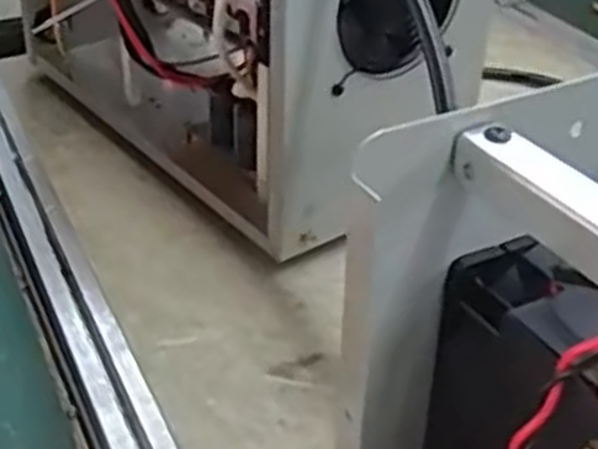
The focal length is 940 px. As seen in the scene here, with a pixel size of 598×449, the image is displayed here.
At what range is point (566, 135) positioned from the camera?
30.8 cm

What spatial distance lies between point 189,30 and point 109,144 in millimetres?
243

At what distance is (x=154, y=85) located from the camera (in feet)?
3.543

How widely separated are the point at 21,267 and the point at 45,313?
0.060 meters

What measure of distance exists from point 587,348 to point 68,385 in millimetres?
419

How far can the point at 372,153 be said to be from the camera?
268 millimetres

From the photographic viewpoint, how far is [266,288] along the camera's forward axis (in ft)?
2.322

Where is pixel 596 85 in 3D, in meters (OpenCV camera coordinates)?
(0.092, -0.043, 0.302)

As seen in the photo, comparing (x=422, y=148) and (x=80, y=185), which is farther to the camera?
(x=80, y=185)

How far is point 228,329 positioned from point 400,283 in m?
0.382

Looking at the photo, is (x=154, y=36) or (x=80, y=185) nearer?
(x=80, y=185)

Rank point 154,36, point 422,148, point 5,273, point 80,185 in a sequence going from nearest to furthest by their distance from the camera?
1. point 422,148
2. point 5,273
3. point 80,185
4. point 154,36

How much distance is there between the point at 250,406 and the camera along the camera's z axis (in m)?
0.617

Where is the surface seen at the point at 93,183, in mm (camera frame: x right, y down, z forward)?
(-187, -37, 841)

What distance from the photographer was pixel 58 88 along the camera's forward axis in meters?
0.972

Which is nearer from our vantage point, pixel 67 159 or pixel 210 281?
pixel 210 281

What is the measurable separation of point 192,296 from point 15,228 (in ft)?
0.554

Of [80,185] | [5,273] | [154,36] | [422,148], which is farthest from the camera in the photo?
[154,36]

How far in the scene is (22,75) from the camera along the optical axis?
3.300 feet

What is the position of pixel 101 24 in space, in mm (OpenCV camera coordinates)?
(-219, -223, 1028)

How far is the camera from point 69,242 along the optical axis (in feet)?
2.545

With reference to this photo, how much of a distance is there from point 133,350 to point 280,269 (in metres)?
0.135

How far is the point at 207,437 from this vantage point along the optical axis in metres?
0.590
